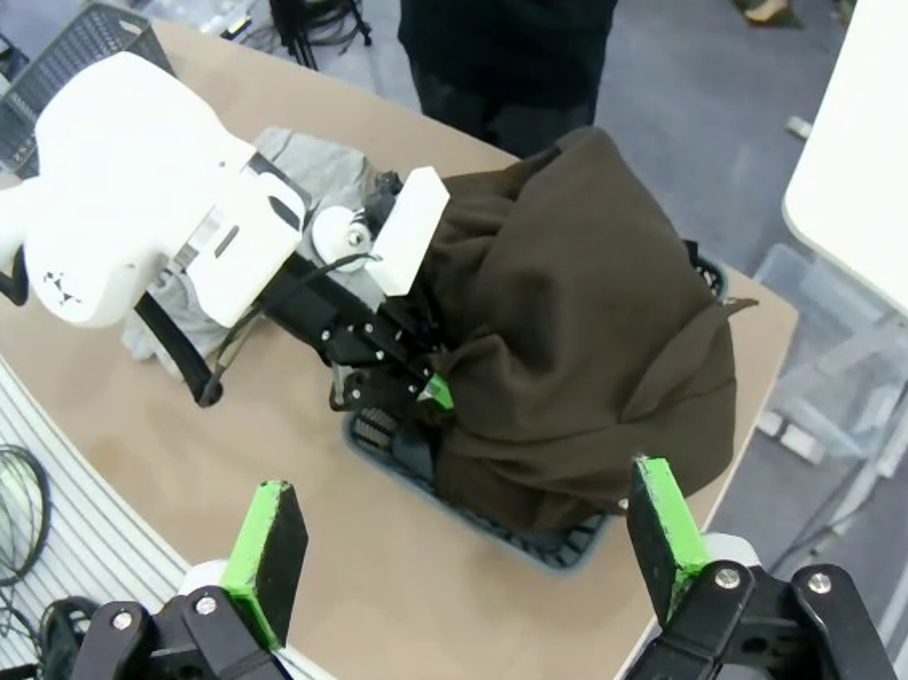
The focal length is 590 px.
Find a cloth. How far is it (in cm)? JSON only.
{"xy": [590, 360], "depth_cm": 37.0}
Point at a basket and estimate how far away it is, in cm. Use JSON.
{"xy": [103, 31], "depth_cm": 74.9}
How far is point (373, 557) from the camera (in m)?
0.542
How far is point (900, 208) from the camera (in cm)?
66.1
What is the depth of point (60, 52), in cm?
69.4
